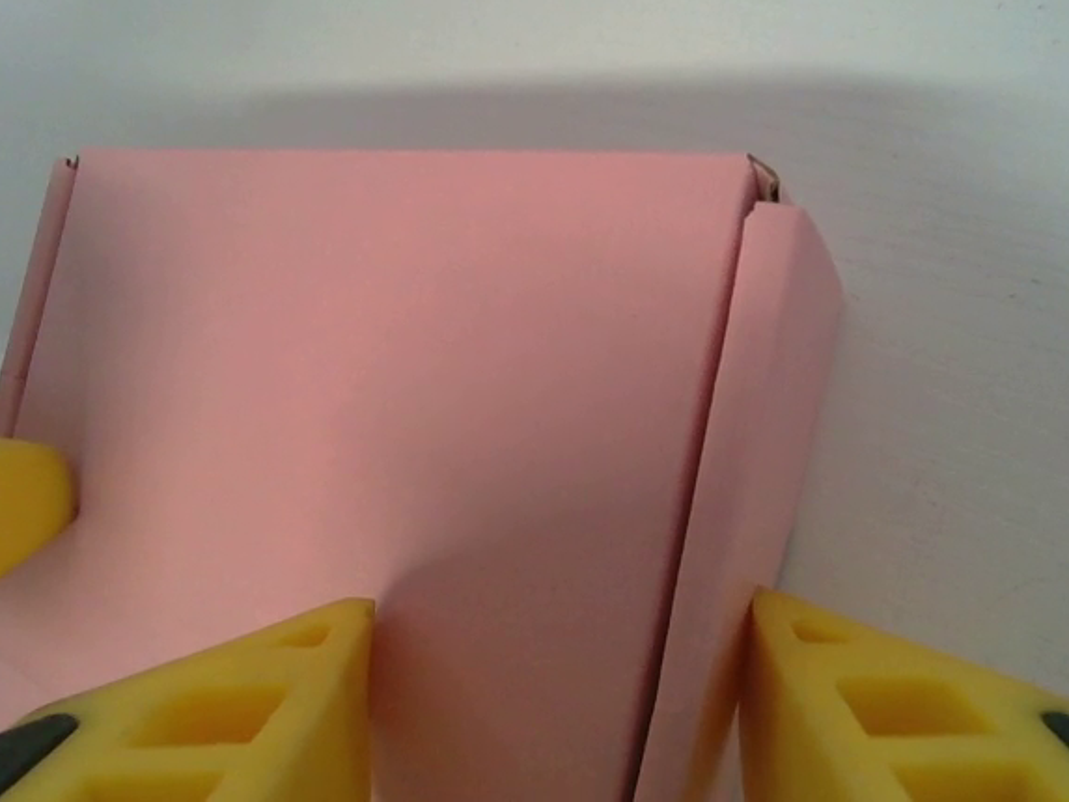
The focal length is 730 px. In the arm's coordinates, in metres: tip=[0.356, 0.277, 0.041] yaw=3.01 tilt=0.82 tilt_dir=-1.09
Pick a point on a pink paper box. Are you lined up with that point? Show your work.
Pink paper box: pixel (489, 392)
Spot straight below the gripper: (561, 630)
Gap right in the picture ≈ -0.002 m
Gap up in the picture ≈ 0.030 m
Picture right, in the arm's axes = (cos(yaw), sin(yaw)) = (cos(3.01), sin(3.01)) = (-0.991, 0.131)
Picture up, in the arm's axes = (-sin(yaw), cos(yaw)) = (-0.131, -0.991)
Move = gap right * picture right + gap up * picture up = -0.002 * (-0.991, 0.131) + 0.030 * (-0.131, -0.991) = (-0.002, -0.030) m
Target = tip + move = (0.356, 0.277) + (-0.002, -0.030) = (0.354, 0.247) m
Length of the move = sqrt((-0.002)^2 + (-0.030)^2) = 0.030 m
Lined up (within 0.02 m)? 0.030 >= 0.02, so no
